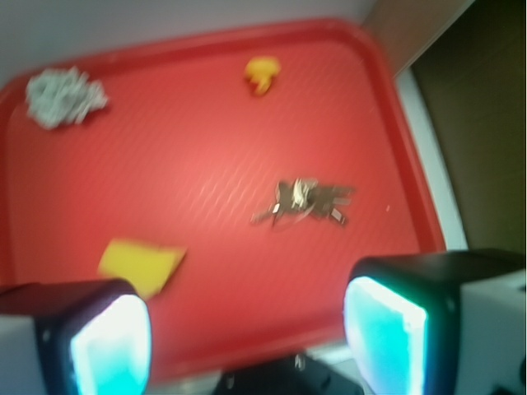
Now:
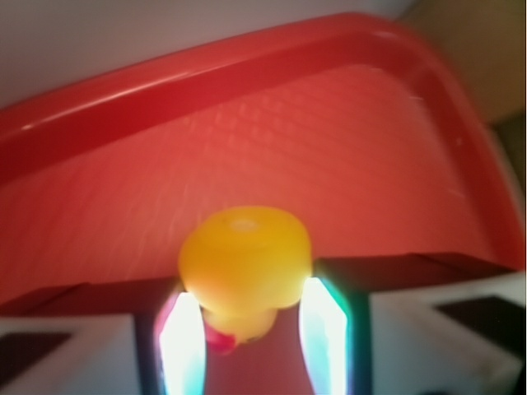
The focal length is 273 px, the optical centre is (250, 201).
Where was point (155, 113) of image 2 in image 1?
[243, 46]
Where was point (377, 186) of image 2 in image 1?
[327, 91]
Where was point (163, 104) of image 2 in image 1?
[246, 43]
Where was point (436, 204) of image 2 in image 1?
[358, 107]
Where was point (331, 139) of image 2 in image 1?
[311, 69]
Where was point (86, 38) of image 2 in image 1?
[227, 17]
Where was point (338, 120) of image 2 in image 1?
[316, 62]
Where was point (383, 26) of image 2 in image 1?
[346, 24]
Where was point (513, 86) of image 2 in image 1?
[404, 52]
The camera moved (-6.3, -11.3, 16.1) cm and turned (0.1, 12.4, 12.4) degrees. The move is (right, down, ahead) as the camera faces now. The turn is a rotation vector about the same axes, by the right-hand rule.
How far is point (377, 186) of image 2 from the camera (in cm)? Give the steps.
Same point in image 1: (327, 91)
Lens distortion: small
With the camera's turn undone = (327, 91) rotated by (-0.1, -12.4, -12.4) degrees = (242, 87)
Shift in x = 242 − 377 = -135 px
Pixels from centre = 242 − 250 = -8 px
Depth = (focal length × move right − pixels from centre × move ahead) / shift = (273 × (-6.3) − (-8) × 16.1) / (-135) = (-1719.9 − (-128.8)) / (-135) = -1591.1 / (-135) = 11.8 cm
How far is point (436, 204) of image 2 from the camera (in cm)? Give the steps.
Same point in image 1: (358, 107)
Lens distortion: too large to triangulate
Estimated depth ≈ 12.8 cm
